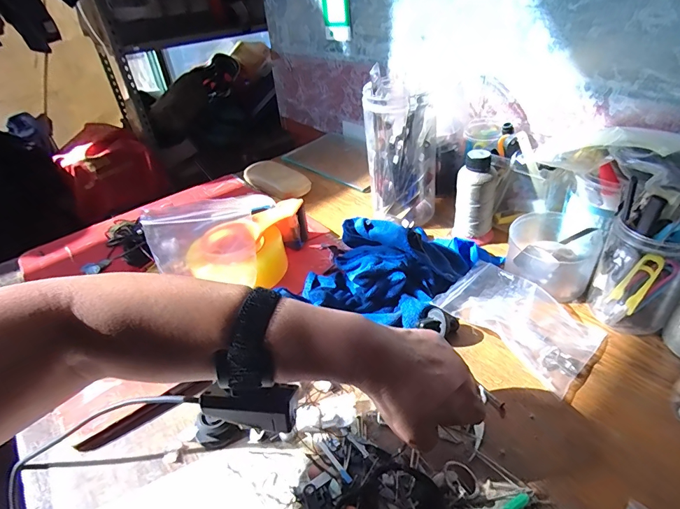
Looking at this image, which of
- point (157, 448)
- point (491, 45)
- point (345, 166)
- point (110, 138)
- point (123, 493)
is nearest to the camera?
point (123, 493)

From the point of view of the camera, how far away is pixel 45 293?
0.237 m

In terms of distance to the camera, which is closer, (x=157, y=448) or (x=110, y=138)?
(x=157, y=448)

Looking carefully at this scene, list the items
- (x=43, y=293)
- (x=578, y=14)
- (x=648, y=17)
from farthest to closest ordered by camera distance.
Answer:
1. (x=578, y=14)
2. (x=648, y=17)
3. (x=43, y=293)

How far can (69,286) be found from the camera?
245 mm

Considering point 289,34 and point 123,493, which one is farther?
point 289,34

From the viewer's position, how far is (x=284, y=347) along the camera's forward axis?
25.7cm

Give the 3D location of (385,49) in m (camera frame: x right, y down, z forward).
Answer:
(0.084, -0.379, 0.735)

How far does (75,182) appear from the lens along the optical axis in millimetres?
1300

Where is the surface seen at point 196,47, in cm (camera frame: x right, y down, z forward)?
(-56.5, -81.2, 155.6)

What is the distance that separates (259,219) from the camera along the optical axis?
1.734ft

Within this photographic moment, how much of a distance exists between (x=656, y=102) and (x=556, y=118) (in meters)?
0.111

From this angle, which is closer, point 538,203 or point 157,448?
point 157,448

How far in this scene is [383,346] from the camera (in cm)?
28.0

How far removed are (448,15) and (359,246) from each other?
0.400 m

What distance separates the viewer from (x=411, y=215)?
1.965 feet

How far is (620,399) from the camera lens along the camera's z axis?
360 mm

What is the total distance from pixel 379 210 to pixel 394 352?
0.358 m

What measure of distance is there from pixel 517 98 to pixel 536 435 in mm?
458

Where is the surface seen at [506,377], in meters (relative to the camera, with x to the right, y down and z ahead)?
(0.164, 0.121, 0.389)

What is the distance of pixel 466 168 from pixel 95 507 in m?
0.511

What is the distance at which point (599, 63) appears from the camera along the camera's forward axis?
48.1cm

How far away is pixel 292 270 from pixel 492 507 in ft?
1.150
